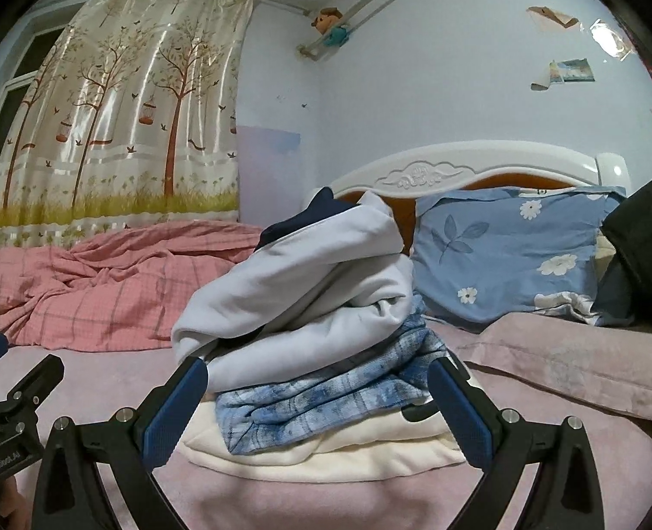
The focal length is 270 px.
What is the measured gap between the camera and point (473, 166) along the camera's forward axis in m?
0.705

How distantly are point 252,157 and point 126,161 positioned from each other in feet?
2.128

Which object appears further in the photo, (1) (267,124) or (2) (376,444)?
(1) (267,124)

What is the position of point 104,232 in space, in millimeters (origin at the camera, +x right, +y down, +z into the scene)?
(-904, -152, 803)

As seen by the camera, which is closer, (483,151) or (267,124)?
(483,151)

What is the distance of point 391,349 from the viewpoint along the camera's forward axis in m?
0.170

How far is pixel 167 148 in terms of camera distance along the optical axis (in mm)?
967

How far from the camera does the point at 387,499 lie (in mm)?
148

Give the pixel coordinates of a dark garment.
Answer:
(638, 250)

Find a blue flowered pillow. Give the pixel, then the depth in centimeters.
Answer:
[504,254], 54.6 centimeters

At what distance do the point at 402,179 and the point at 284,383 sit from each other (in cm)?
92.0

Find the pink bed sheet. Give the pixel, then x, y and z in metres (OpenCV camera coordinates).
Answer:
(318,509), at (-0.004, 0.190, 0.141)

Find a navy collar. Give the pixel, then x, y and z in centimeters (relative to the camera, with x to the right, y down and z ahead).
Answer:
(307, 220), at (-1.1, -2.7, 15.8)

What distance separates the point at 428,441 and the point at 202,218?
1.124 metres

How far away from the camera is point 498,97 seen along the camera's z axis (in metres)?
0.623

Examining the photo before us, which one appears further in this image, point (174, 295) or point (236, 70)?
point (236, 70)

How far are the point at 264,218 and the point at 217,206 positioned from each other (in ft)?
0.983

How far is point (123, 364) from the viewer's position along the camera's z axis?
337mm

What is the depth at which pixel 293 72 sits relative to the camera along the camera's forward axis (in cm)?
136.1

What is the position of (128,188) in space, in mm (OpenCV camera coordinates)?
(-793, -324, 820)

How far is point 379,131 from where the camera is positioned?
3.545 feet
